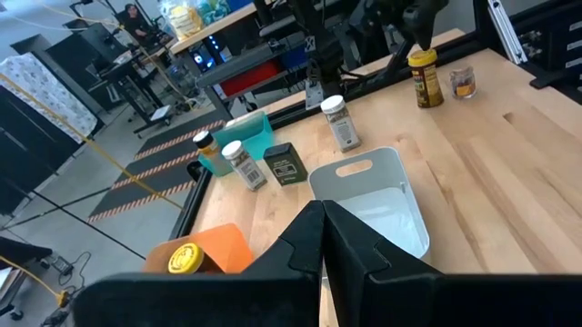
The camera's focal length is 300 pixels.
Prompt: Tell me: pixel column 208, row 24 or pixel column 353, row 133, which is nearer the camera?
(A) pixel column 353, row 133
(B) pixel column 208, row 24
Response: A

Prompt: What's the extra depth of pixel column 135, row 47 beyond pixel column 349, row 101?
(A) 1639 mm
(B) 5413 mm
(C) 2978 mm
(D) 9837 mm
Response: C

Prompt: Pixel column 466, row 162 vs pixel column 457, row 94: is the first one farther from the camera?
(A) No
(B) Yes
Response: A

